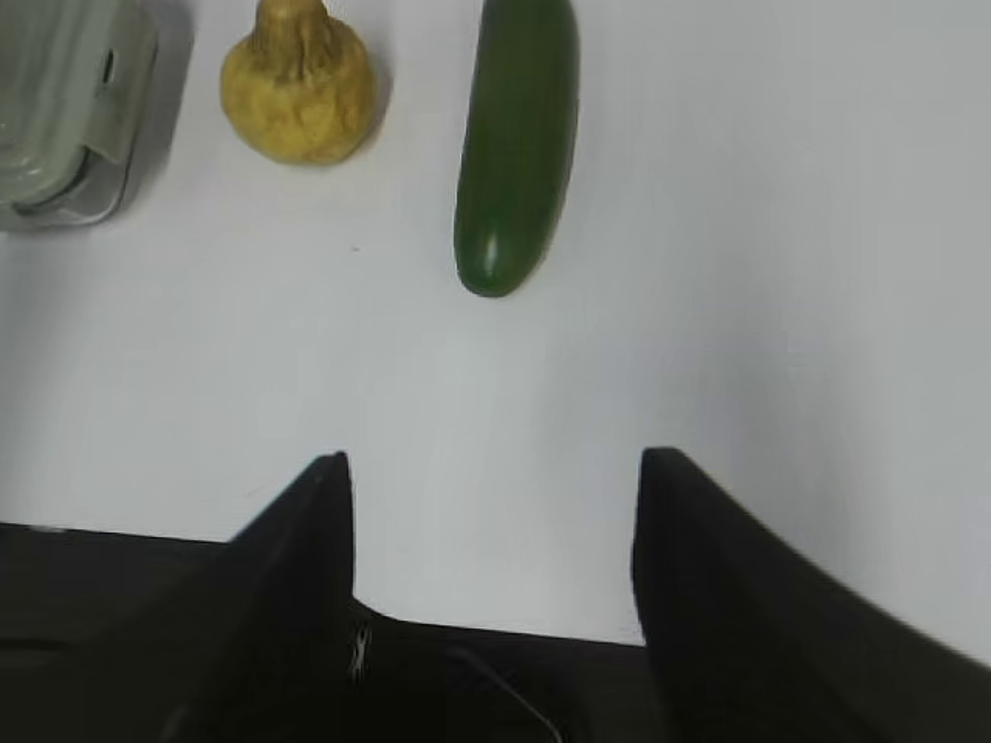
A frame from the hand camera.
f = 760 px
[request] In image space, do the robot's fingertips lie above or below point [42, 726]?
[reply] above
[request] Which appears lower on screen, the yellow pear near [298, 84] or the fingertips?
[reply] the fingertips
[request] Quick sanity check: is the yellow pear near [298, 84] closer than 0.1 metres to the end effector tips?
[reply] no
